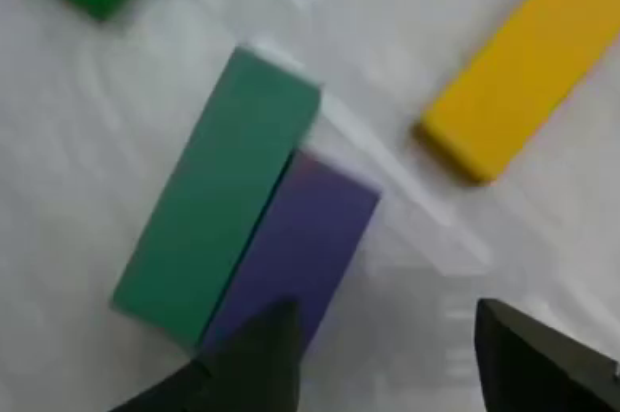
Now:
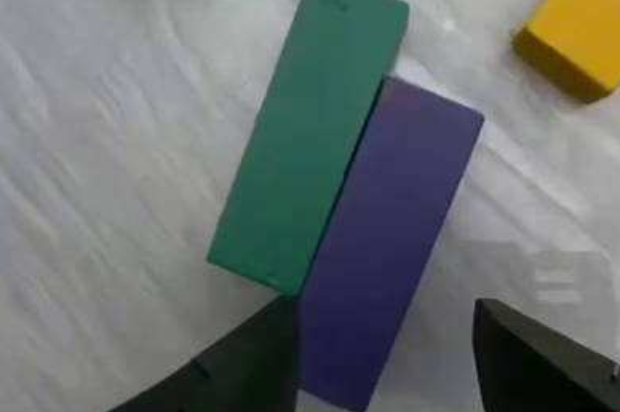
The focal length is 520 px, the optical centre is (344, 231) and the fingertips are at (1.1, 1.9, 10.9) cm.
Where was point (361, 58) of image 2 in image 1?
[274, 131]
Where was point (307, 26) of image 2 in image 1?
[225, 100]
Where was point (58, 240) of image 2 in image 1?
out of view
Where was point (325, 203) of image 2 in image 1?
[230, 259]
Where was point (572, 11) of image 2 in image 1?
[464, 110]
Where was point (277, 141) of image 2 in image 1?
[189, 197]
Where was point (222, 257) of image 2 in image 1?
[126, 302]
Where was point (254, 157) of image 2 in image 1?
[166, 210]
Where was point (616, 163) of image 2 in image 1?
[499, 236]
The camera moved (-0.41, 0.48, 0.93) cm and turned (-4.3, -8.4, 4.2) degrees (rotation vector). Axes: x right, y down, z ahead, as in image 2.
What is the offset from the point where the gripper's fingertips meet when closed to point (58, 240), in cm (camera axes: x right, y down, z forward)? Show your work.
Match in image 1: out of view, so can't triangulate
Depth ≈ 14.3 cm
Right of the camera = (x - centre x) * depth / focal length = (58 - 344) * 14.3 / 520 = -7.9 cm
Down from the camera = (y - centre y) * depth / focal length = (240 - 231) * 14.3 / 520 = 0.2 cm
From the fingertips = (right, down, depth) - fingertips = (-7.9, 0.2, 14.3) - (1.1, 1.9, 10.9) = (-9.0, -1.7, 3.4) cm
Between the fingers? no
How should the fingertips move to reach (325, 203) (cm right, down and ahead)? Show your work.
Match in image 1: (230, 259)
Lens distortion: small
Without the rotation = (230, 259) rotated by (4.3, 8.4, -4.2) degrees = (309, 225)
Shift in y = 225 - 203 = 22 px
Pixels from centre = 225 - 231 = -6 px
Depth = (focal length * move down - pixels from centre * move ahead) / shift = (520 * 0.48 - (-6) * 0.93) / 22 = (249.6 - (-5.58)) / 22 = 255.18 / 22 = 11.6 cm
Right of the camera = (x - centre x) * depth / focal length = (325 - 344) * 11.6 / 520 = -0.4 cm
Down from the camera = (y - centre y) * depth / focal length = (203 - 231) * 11.6 / 520 = -0.6 cm
From the fingertips = (right, down, depth) - fingertips = (-0.4, -0.6, 11.6) - (1.1, 1.9, 10.9) = (-1.5, -2.5, 0.7) cm
Between the fingers? no
